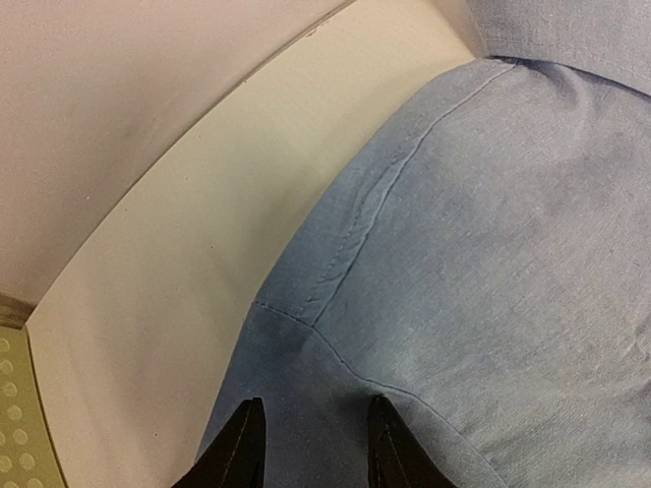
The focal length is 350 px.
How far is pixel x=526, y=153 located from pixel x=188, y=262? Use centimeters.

roughly 13.2 cm

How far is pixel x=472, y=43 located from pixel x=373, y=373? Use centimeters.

roughly 13.1 cm

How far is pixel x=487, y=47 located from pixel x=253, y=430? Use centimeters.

roughly 15.2 cm

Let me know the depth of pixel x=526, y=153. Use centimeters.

roughly 9.3 cm

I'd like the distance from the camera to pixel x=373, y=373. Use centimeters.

roughly 9.4 cm

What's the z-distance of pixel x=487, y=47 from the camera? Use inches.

roughly 4.4 in

